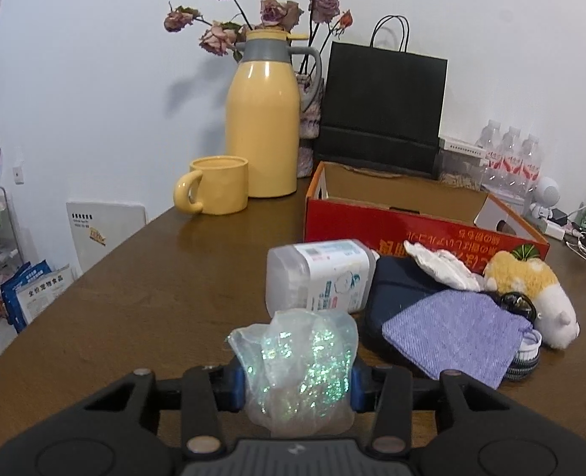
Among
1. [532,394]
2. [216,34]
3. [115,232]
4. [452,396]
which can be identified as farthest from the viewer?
[115,232]

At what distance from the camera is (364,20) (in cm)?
62.7

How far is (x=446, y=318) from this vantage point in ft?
0.774

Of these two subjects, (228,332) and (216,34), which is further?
(216,34)

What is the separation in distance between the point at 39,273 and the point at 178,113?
101.6 cm

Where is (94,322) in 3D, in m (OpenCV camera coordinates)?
(-0.185, 0.072, 0.243)

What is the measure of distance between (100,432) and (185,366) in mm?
173

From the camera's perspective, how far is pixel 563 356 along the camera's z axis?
22.5 centimetres

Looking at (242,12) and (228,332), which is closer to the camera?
(228,332)

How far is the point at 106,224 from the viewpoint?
3.328 feet

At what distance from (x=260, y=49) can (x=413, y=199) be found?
38.7cm

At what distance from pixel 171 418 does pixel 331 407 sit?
120mm

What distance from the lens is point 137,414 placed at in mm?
65

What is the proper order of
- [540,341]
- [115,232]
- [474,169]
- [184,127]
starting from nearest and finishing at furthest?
[540,341] → [474,169] → [184,127] → [115,232]

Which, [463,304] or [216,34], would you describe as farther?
[216,34]

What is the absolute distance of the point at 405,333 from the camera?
0.698 ft

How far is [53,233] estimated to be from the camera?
1.110 m

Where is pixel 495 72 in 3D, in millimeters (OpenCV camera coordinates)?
(505, -442, 598)

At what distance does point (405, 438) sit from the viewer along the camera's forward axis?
0.057m

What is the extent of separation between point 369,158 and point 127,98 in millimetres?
748

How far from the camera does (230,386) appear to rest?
97 mm

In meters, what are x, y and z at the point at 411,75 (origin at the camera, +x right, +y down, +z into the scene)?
(0.245, -0.352, 0.571)

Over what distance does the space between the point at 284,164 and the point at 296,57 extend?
296 millimetres
